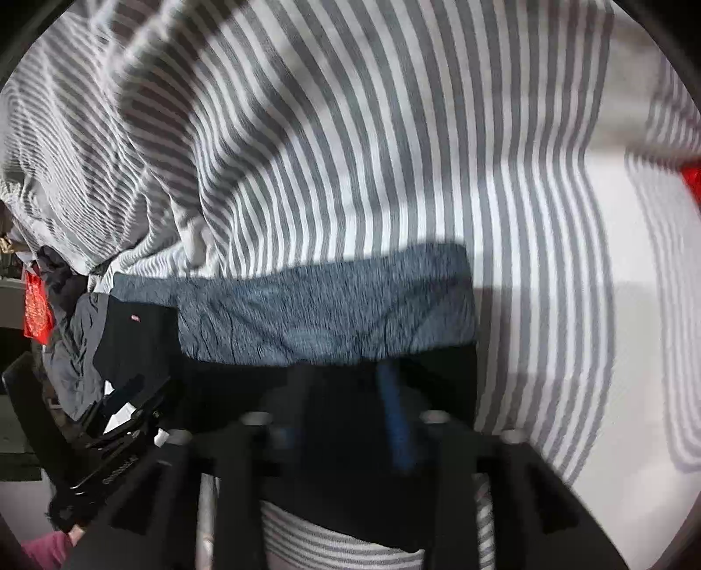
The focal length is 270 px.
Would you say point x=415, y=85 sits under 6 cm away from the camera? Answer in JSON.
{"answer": false}
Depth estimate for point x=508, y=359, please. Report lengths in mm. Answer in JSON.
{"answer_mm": 143}
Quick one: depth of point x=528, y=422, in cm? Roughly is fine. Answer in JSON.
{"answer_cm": 13}
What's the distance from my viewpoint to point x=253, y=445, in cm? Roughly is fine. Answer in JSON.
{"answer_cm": 7}
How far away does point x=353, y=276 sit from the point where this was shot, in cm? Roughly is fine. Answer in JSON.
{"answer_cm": 18}
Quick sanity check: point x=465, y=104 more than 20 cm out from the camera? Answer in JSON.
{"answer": false}
